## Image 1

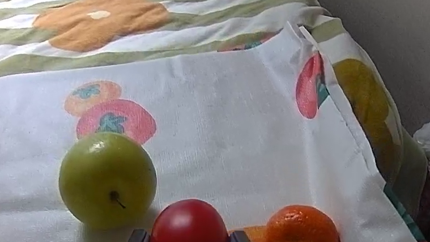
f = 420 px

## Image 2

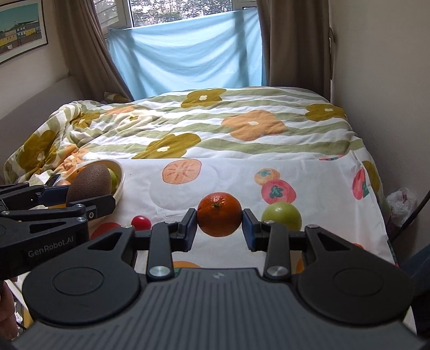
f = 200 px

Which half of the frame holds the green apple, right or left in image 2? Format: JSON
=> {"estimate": "right"}
